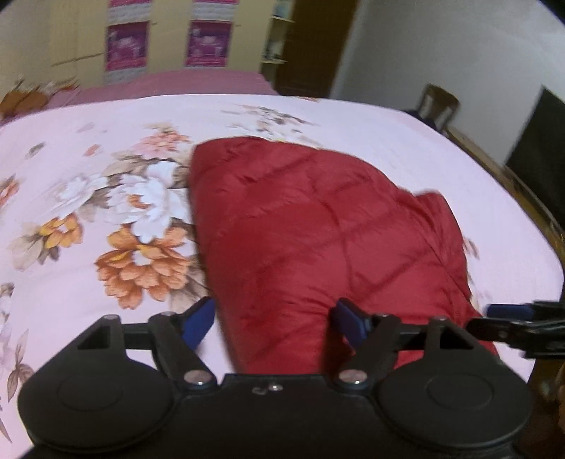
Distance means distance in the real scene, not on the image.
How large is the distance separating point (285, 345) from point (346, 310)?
0.125 ft

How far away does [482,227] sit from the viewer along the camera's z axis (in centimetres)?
39.1

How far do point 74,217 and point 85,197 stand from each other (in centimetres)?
3.4

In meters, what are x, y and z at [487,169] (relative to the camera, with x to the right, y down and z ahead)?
(1.380, -0.469, 1.274)

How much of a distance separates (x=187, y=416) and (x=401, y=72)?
3010mm

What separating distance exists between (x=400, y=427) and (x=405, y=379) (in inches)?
0.64

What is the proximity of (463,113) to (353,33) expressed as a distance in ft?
5.948

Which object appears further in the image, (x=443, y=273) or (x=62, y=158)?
(x=62, y=158)

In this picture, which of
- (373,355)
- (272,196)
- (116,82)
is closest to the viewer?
(373,355)

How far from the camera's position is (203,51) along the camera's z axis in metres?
1.805

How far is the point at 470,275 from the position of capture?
0.283 meters

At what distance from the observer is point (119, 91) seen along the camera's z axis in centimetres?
119.7

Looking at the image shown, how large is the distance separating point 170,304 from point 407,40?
303.7 cm

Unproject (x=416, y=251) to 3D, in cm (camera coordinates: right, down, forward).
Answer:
(11.1, 0.8, 19.1)

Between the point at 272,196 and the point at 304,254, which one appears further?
the point at 272,196

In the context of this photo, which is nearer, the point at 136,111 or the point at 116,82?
the point at 136,111

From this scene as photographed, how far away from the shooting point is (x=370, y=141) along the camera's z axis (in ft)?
1.710

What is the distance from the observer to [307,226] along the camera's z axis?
0.603 feet

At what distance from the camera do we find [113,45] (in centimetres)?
139.1

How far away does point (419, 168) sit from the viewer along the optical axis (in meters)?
0.491

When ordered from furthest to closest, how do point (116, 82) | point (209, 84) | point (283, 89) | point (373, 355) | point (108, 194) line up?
1. point (283, 89)
2. point (116, 82)
3. point (209, 84)
4. point (108, 194)
5. point (373, 355)

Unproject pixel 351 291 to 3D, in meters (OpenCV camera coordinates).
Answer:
(0.046, 0.032, 0.161)

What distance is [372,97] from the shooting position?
256.4 centimetres
